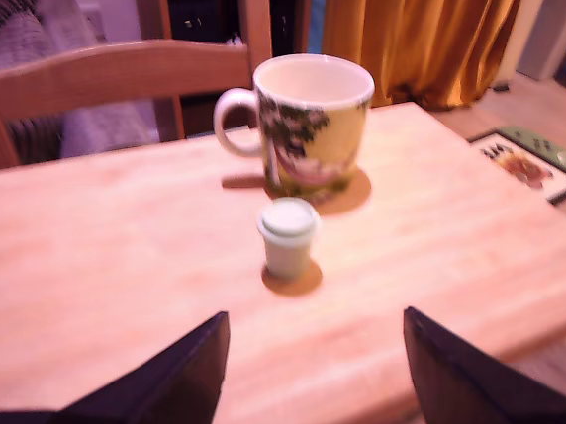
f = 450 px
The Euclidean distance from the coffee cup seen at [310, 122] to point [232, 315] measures 12.9 centimetres.
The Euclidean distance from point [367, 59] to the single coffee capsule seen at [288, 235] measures 173.4 centimetres.
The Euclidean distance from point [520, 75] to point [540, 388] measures 273.6 centimetres.
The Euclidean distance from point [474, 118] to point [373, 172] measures 186.6 centimetres.
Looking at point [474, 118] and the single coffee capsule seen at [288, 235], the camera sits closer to the single coffee capsule seen at [288, 235].
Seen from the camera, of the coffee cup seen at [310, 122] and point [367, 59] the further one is point [367, 59].
